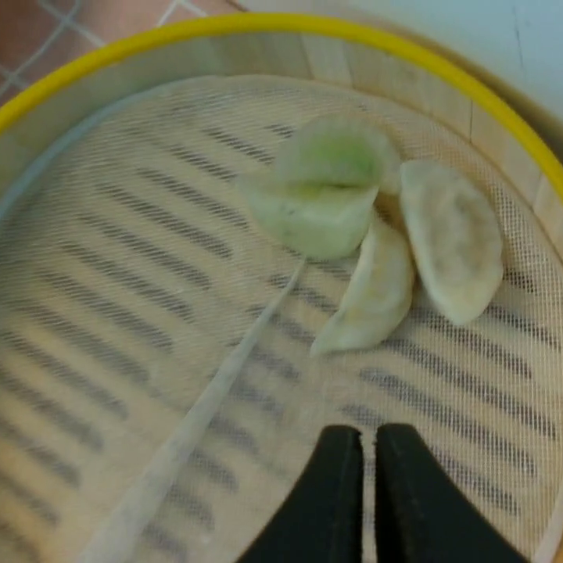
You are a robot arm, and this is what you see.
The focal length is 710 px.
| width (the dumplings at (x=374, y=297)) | 2.4 cm. |
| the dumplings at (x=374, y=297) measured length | 4.6 cm. |
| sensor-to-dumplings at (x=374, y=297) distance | 24.9 cm. |
